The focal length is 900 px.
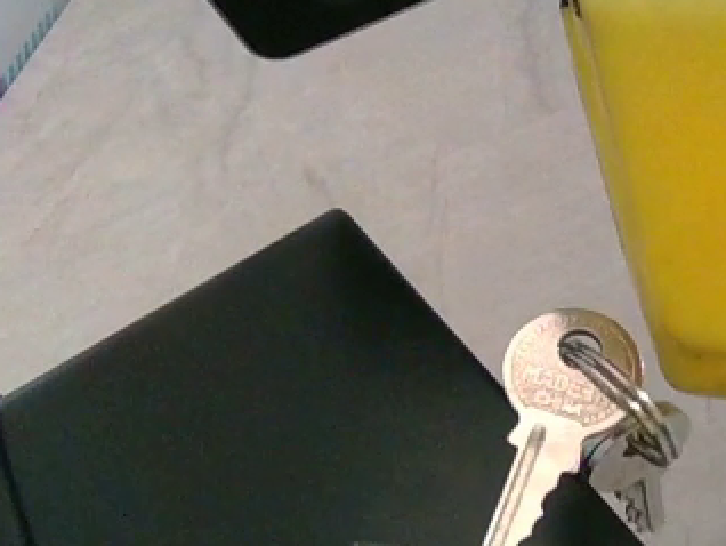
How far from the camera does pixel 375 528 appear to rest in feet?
0.410

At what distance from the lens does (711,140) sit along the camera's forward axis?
7.9cm

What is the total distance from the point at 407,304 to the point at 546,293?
0.227 metres

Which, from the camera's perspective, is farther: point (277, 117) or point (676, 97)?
point (277, 117)

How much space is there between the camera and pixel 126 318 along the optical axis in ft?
1.444

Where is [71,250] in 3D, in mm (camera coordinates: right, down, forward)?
(-150, -11, 489)

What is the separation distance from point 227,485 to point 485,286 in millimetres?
256

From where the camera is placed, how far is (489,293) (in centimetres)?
37.8

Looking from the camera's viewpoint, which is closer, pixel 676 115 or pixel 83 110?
pixel 676 115

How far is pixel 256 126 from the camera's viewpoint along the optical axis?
515 mm

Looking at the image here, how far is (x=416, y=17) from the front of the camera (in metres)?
0.542

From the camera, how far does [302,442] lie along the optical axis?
0.140 m

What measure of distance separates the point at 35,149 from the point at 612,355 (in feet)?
1.710

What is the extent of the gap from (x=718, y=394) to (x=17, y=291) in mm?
434

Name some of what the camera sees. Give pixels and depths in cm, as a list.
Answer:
- silvery key [549,444]: 10.2 cm
- black box [188,480]: 13.9 cm

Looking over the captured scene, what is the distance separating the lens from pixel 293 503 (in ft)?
0.436

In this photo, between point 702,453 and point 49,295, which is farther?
point 49,295

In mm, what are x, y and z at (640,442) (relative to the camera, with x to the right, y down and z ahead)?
(34, 21, 107)
